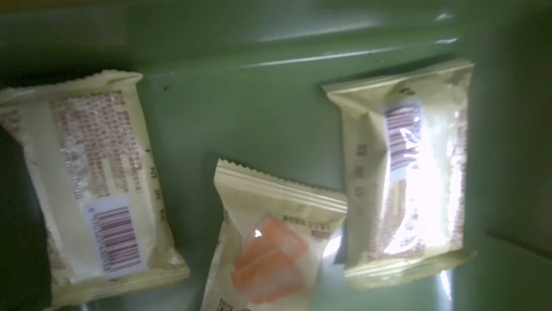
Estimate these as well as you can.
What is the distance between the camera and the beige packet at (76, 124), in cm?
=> about 9.1 cm
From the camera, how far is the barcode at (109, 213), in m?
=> about 0.095 m
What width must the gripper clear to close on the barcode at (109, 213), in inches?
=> about 0.6 in
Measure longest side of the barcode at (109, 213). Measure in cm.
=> about 2.9 cm
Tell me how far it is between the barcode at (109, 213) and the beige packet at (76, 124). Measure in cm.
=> about 3.2 cm
